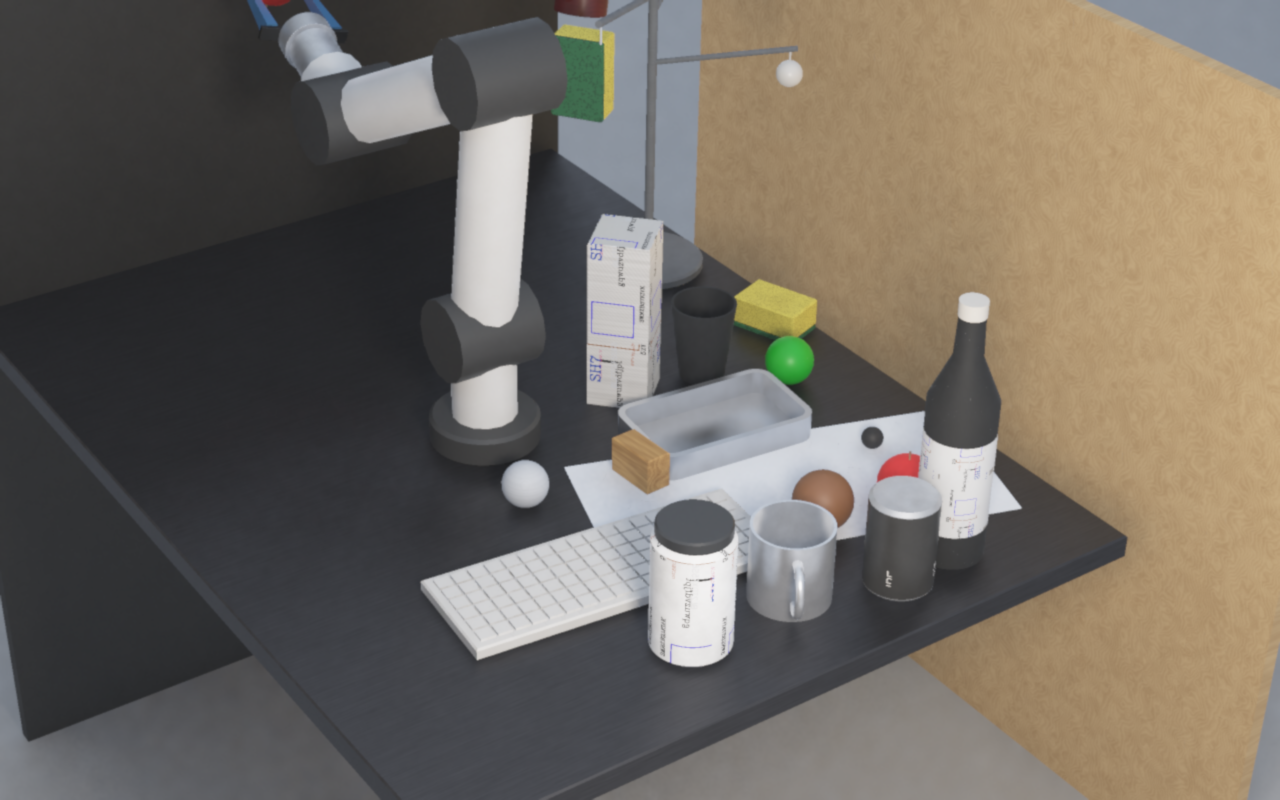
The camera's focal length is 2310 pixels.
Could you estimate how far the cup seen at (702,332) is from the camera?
2.65 m
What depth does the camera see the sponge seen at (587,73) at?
2.63 m
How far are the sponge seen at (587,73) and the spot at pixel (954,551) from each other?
0.70 m
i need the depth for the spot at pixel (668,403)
2.63 m
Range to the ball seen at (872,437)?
2.58 m
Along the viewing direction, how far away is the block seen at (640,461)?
2.49 m
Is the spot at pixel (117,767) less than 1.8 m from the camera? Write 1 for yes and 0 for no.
0
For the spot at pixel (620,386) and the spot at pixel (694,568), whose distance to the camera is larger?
the spot at pixel (620,386)
